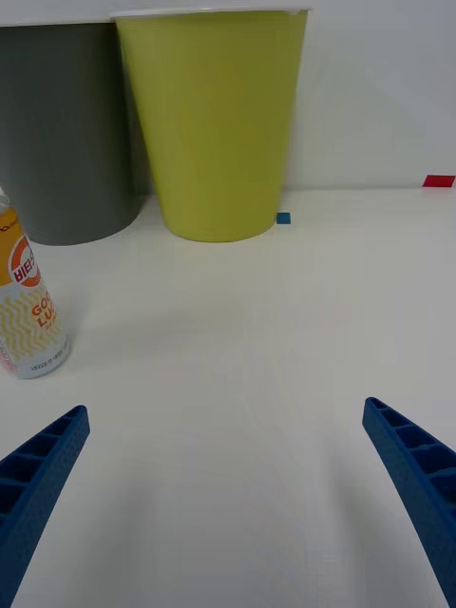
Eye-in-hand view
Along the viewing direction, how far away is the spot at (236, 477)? About 22.4 cm.
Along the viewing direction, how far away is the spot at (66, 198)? About 43.7 cm.
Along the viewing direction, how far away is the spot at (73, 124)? About 39.3 cm.
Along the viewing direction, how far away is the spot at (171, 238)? About 48.1 cm.
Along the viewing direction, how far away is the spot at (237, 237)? About 46.2 cm.
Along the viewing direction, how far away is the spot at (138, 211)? About 55.7 cm.
